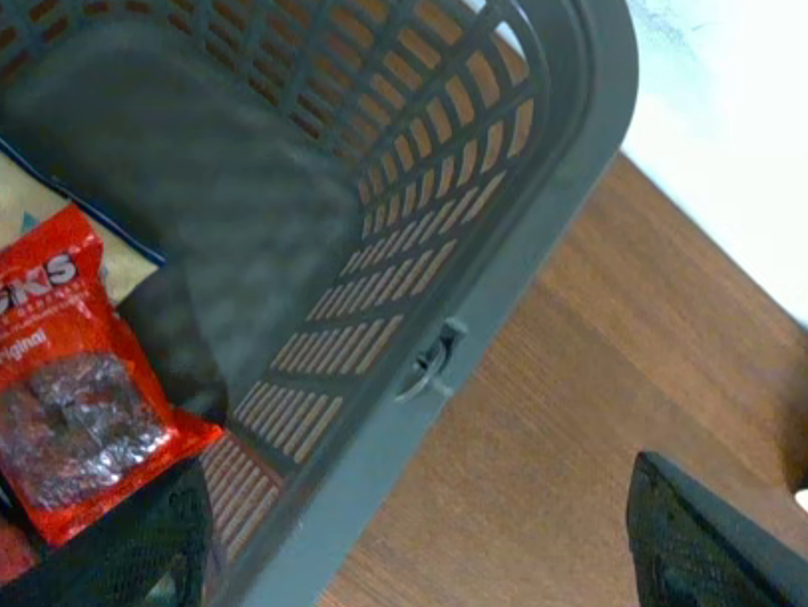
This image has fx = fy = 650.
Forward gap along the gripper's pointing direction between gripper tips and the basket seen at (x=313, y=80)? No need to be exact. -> 33 cm
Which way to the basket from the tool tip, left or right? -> left
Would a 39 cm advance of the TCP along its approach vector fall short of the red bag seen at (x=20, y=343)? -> no
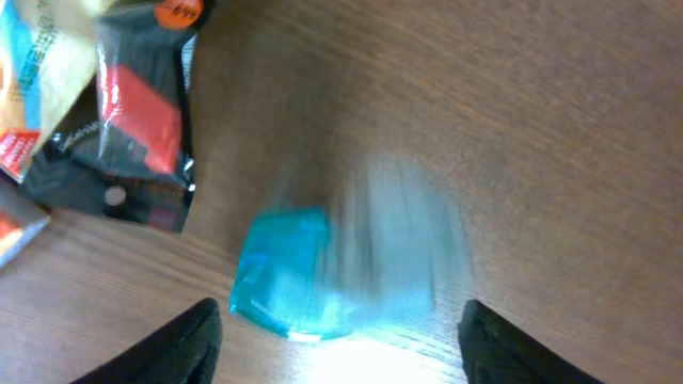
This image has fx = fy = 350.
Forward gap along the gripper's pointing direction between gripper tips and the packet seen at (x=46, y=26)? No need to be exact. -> 9 cm
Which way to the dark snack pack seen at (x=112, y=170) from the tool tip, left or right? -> left
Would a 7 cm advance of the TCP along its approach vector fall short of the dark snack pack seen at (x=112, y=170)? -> yes
